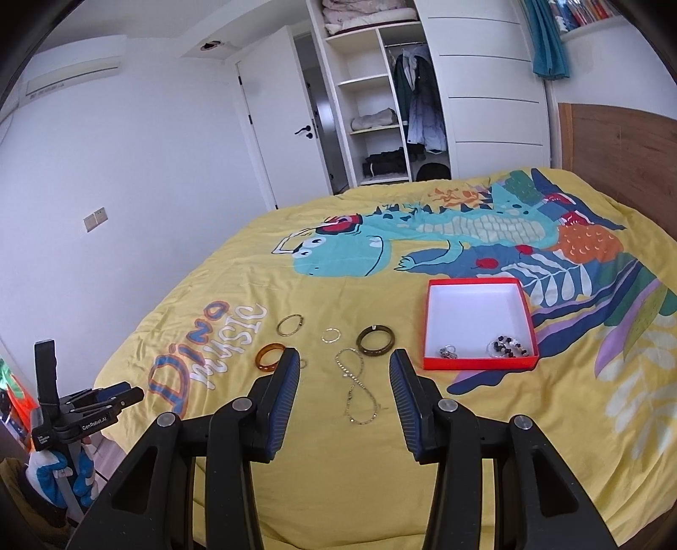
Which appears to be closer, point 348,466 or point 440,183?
point 348,466

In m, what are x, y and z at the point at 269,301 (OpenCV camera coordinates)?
(-0.205, 0.035, 0.692)

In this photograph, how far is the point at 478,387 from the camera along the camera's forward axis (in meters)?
0.357

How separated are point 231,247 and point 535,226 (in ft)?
4.179

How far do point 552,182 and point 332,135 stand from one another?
173.0 centimetres

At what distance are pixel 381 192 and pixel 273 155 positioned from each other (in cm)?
150.0

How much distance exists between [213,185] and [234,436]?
235.2cm

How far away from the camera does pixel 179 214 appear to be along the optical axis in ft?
5.307

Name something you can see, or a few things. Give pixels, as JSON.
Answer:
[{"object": "chain", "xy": [355, 381]}, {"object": "wooden headboard", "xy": [622, 144]}]

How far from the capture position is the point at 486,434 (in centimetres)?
6.3

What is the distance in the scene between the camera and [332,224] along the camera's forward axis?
105.5 centimetres

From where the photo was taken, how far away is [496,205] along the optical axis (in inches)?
34.49

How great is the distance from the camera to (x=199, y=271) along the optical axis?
40.94 inches

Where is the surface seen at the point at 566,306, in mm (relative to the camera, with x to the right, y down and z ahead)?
(470, 36, 404)

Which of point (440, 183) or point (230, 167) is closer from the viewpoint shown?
point (440, 183)

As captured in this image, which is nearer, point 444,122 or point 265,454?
point 265,454

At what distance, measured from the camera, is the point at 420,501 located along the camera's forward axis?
24.2cm

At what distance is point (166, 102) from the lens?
128.6 centimetres
